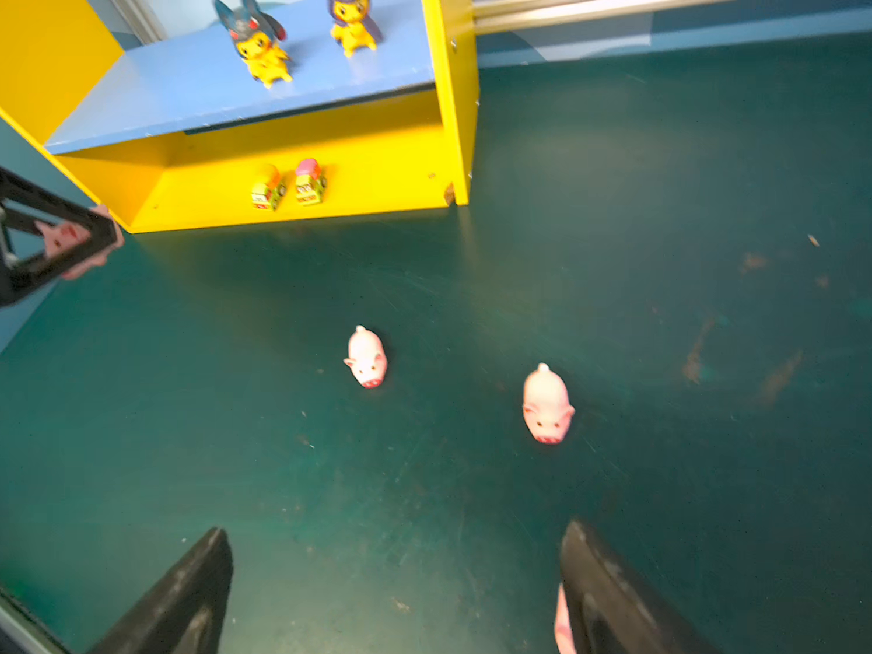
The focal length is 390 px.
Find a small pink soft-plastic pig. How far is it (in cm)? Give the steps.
Pixel: (547, 412)
Edge pixels: (524, 413), (567, 395)
Apparent span = sqrt((567 - 524)^2 + (413 - 395)^2) = 47 px
Physical span: about 3.3 cm
Depth = focal length * physical span / apparent span = 390 * 3.3 / 47 = 27.4 cm
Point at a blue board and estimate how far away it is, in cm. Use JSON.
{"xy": [182, 83], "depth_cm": 47.6}
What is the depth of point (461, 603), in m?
0.26
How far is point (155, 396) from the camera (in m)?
0.43
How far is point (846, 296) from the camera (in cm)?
28.6
